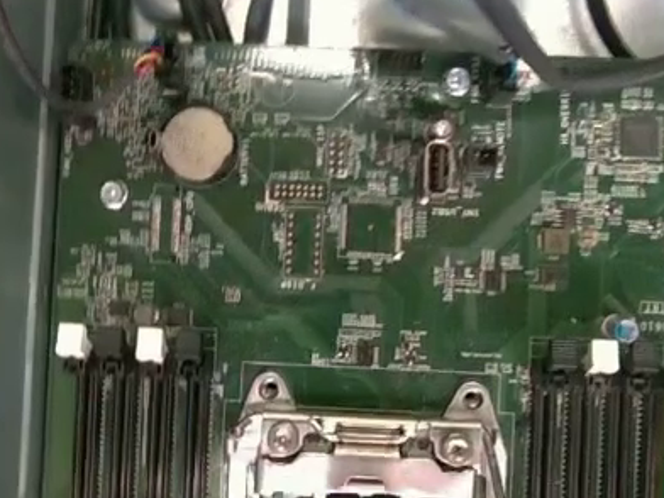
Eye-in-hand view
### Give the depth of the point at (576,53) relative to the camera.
Around 20.1 centimeters

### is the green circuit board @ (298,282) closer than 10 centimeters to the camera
No

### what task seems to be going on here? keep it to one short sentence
it looks like someone is inspecting or servicing computer hardware, though no action is clearly visible.

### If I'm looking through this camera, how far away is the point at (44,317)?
Around 18.5 centimeters

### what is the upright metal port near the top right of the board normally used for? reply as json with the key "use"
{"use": "plugging in usb devices"}

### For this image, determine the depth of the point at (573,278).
Around 18.6 centimeters

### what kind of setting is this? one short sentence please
it's the inside of an open computer or server case.

